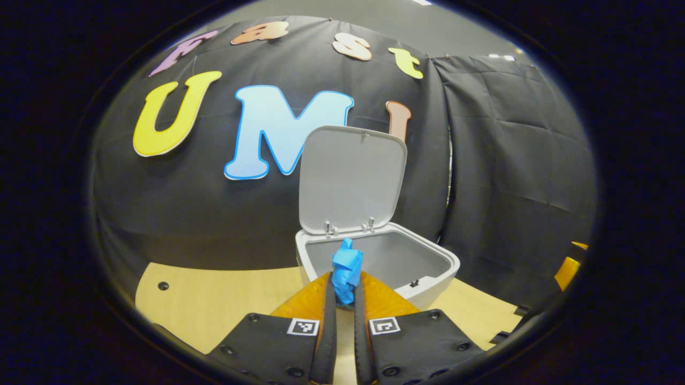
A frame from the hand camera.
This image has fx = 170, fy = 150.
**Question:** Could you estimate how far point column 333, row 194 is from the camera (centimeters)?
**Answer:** about 30.6 centimeters

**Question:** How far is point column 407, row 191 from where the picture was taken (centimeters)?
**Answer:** about 77.3 centimeters

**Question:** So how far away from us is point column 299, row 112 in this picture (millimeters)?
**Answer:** about 467 millimeters

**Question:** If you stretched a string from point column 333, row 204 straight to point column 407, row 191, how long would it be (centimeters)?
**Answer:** about 56.8 centimeters

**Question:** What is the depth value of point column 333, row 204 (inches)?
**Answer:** about 12.3 inches

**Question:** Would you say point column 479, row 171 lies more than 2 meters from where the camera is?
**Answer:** no

